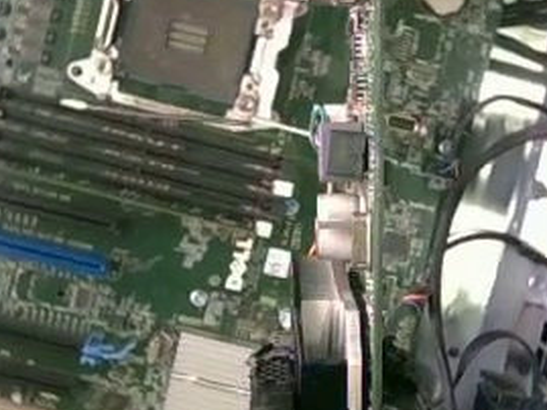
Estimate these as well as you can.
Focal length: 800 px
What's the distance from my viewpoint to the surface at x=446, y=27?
Along the camera's viewing axis, the surface at x=446, y=27 is 37.8 cm out.

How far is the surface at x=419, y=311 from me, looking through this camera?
From the viewpoint of this photo, the surface at x=419, y=311 is 39.1 cm away.

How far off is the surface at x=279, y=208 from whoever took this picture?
The camera sees the surface at x=279, y=208 at a depth of 38.3 cm.

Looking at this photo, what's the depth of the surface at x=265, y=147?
From where the picture was taken, the surface at x=265, y=147 is about 38.4 cm away.

